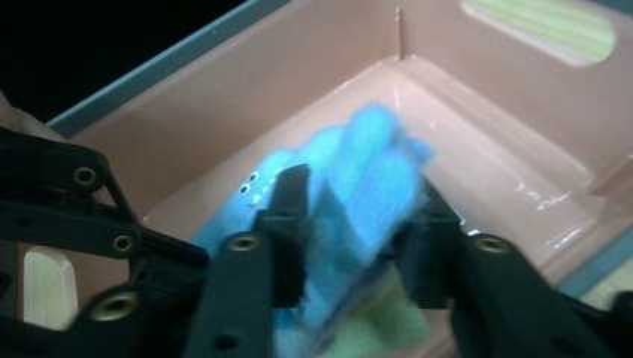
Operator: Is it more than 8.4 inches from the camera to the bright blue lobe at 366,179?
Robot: no
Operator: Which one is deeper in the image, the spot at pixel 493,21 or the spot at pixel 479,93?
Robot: the spot at pixel 479,93
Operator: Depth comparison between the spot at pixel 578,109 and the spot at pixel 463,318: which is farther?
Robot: the spot at pixel 578,109
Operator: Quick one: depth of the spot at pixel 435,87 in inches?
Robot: 8.8 inches
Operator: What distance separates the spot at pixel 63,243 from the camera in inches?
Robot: 3.6 inches
